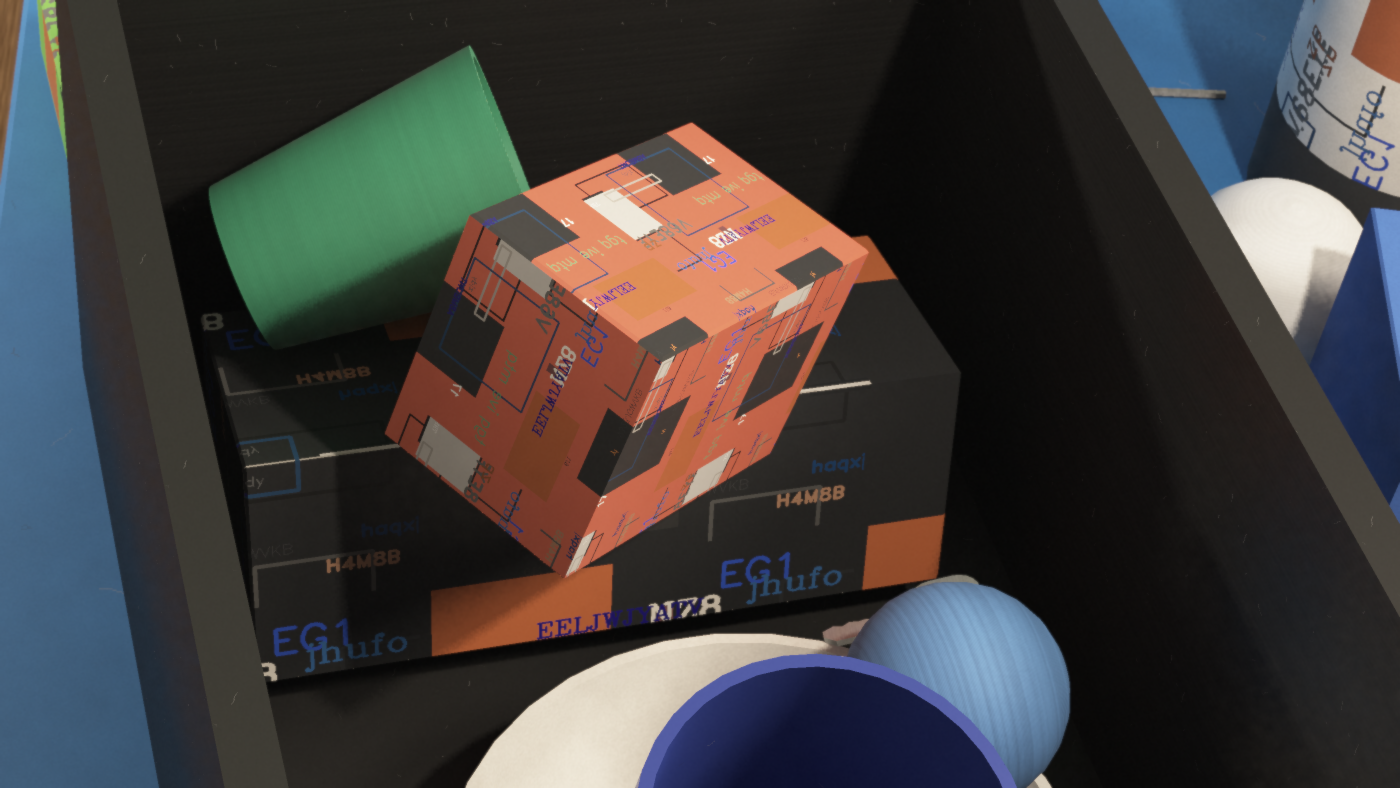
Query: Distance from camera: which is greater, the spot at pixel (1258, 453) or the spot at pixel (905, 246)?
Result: the spot at pixel (905, 246)
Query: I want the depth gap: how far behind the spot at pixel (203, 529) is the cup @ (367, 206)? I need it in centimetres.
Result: roughly 13.0 cm
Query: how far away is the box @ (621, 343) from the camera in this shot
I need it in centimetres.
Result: roughly 62.9 cm
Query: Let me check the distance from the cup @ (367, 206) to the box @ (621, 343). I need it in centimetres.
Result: roughly 10.3 cm
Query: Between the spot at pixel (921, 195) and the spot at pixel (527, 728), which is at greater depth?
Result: the spot at pixel (921, 195)
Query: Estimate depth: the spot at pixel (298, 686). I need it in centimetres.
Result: roughly 75.0 cm
